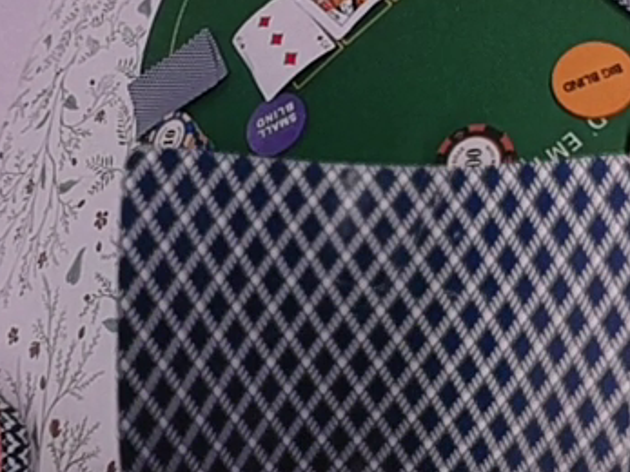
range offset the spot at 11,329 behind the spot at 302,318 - 17.6in
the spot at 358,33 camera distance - 15.9in
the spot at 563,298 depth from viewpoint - 2.3in
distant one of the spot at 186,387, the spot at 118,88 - the spot at 118,88
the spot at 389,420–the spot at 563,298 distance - 0.8in
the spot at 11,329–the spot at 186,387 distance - 20.6in
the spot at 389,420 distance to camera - 2.4in
